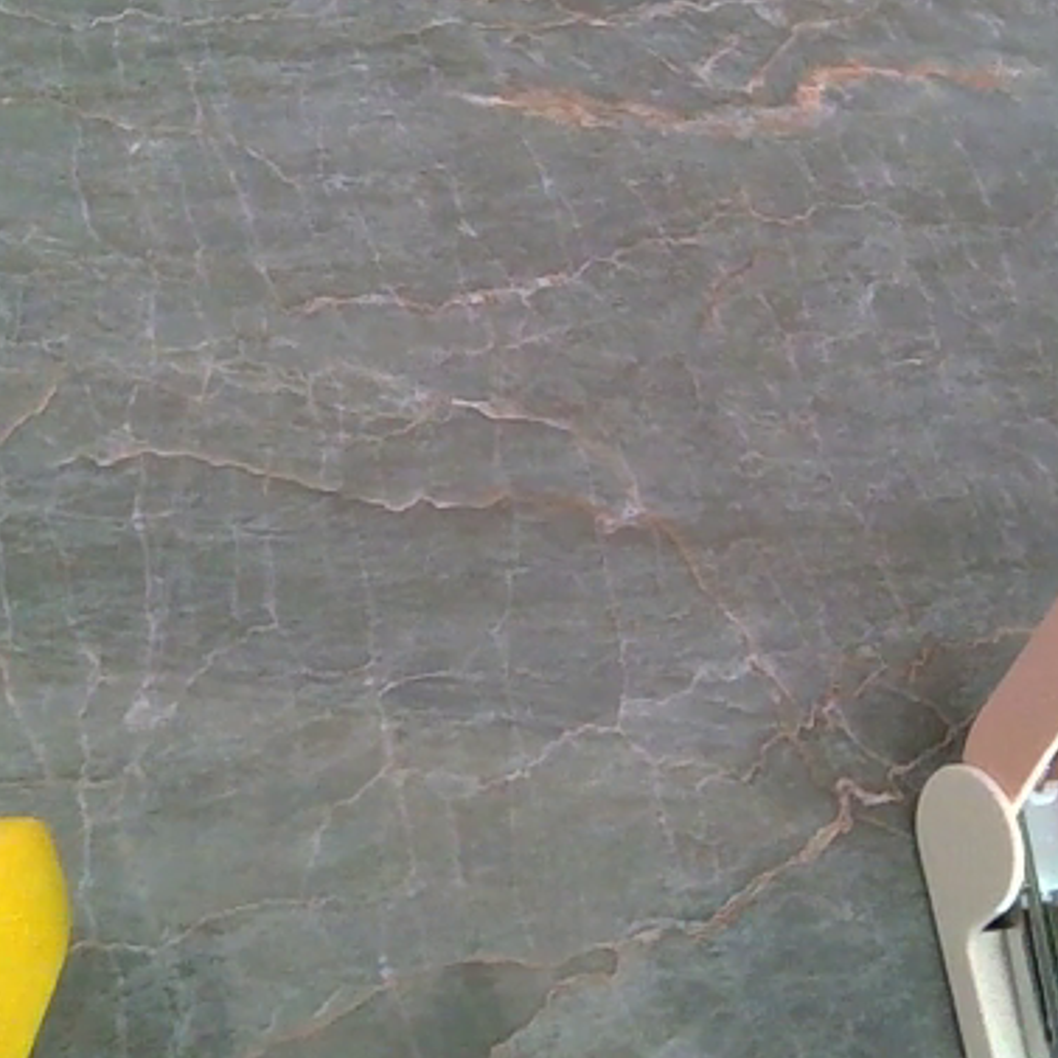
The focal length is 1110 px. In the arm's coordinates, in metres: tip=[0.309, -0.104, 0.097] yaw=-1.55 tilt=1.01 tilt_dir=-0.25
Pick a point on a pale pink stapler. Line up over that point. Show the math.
Pale pink stapler: pixel (1022, 820)
Spot straight below the gripper: (377, 958)
Offset right in the image ≈ 0.104 m
Offset up in the image ≈ 0.022 m
Image right, in the arm's axes = (cos(yaw), sin(yaw)) = (cos(-1.55), sin(-1.55)) = (0.021, -1.000)
Image up, in the arm's axes = (-sin(yaw), cos(yaw)) = (1.000, 0.021)
Move = offset right · image right + offset up · image up = 0.104 · (0.021, -1.000) + 0.022 · (1.000, 0.021) = (0.024, -0.104) m
Target = tip + move = (0.309, -0.104) + (0.024, -0.104) = (0.333, -0.208) m
Distance to move = √(0.024² + (-0.104)²) = 0.107 m
Already lined up (within 0.02 m)? 0.107 ≥ 0.02, so no
